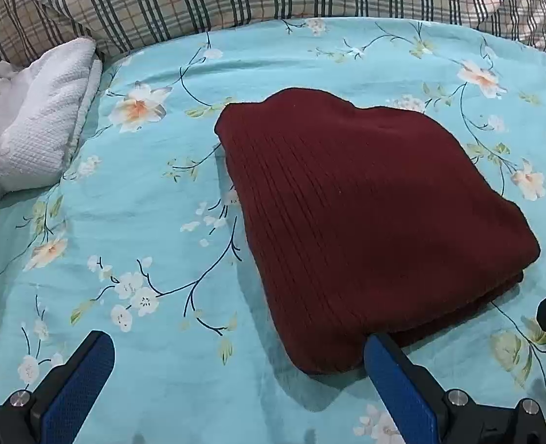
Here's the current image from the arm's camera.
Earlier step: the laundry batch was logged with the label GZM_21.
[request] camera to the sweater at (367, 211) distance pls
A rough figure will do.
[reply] 7 in.
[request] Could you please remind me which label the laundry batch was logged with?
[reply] GZM_21
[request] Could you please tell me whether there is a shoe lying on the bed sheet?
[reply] No, there isn't.
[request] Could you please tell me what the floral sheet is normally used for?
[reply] It is normally used to cover a bed or mattress.
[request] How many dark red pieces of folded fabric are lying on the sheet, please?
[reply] Just one.
